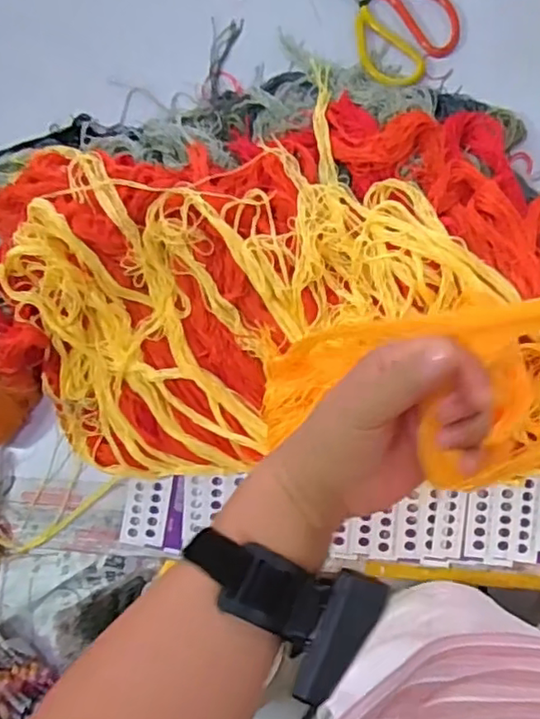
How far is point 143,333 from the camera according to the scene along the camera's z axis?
69.7 centimetres

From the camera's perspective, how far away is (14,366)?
0.708 meters

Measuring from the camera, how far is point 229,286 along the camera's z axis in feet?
2.178

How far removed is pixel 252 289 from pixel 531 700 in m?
0.454

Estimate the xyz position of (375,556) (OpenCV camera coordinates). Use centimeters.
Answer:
(11.3, 21.1, 65.6)

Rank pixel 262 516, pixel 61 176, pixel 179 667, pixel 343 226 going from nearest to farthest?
pixel 179 667 → pixel 262 516 → pixel 343 226 → pixel 61 176

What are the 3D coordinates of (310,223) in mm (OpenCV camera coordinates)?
(41, -133, 631)

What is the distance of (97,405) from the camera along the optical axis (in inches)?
28.85

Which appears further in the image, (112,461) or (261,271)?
(112,461)

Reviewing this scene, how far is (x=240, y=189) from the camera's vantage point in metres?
0.673

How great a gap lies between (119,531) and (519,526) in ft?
1.452

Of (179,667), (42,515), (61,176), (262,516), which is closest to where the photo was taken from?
(179,667)

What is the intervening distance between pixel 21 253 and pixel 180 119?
22.4 centimetres

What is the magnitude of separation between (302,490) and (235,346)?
350mm

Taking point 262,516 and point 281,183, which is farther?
point 281,183

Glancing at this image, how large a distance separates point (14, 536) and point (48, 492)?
0.208ft

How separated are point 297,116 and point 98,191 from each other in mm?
222

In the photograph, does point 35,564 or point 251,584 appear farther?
point 35,564

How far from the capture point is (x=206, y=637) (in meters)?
0.301

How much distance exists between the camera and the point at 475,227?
0.606 meters

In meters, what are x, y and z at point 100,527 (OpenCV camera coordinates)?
(-0.192, 0.194, 0.745)

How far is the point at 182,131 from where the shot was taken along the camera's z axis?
0.711 m

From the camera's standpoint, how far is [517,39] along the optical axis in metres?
0.667
